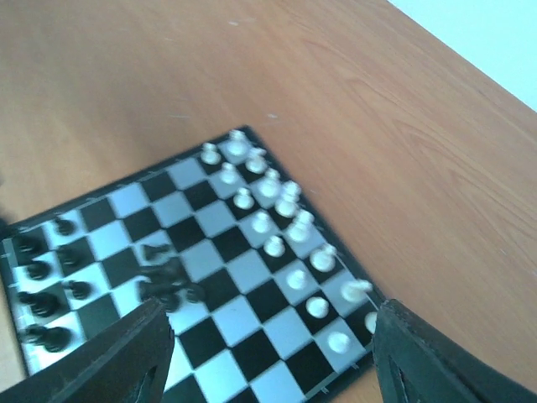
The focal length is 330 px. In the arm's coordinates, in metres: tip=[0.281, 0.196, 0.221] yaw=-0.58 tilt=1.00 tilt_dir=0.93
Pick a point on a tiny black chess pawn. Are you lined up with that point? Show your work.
Tiny black chess pawn: at (44, 304)
Spot straight below the gripper: (250, 370)
Offset right in the image ≈ -0.170 m
Offset up in the image ≈ 0.044 m
Image right, in the arm's axes = (cos(yaw), sin(yaw)) = (cos(-0.58), sin(-0.58)) = (0.836, -0.548)
Image up, in the arm's axes = (-sin(yaw), cos(yaw)) = (0.548, 0.836)
Move = offset right * image right + offset up * image up = -0.170 * (0.836, -0.548) + 0.044 * (0.548, 0.836) = (-0.118, 0.130) m
New position = tip + move = (0.281, 0.196) + (-0.118, 0.130) = (0.163, 0.326) m
Length of the move = sqrt((-0.118)^2 + 0.130^2) = 0.176 m
Lined up (within 0.02 m)? 0.176 >= 0.02, so no
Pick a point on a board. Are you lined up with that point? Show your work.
Board: at (250, 344)
Spot straight below the gripper: (250, 370)
Offset right in the image ≈ -0.001 m
Offset up in the image ≈ 0.020 m
Image right, in the arm's axes = (cos(yaw), sin(yaw)) = (cos(-0.58), sin(-0.58)) = (0.836, -0.548)
Image up, in the arm's axes = (-sin(yaw), cos(yaw)) = (0.548, 0.836)
Move = offset right * image right + offset up * image up = -0.001 * (0.836, -0.548) + 0.020 * (0.548, 0.836) = (0.010, 0.017) m
New position = tip + move = (0.281, 0.196) + (0.010, 0.017) = (0.291, 0.213) m
Length of the move = sqrt(0.010^2 + 0.017^2) = 0.01972 m
Lined up (within 0.02 m)? 0.01972 < 0.02, so yes
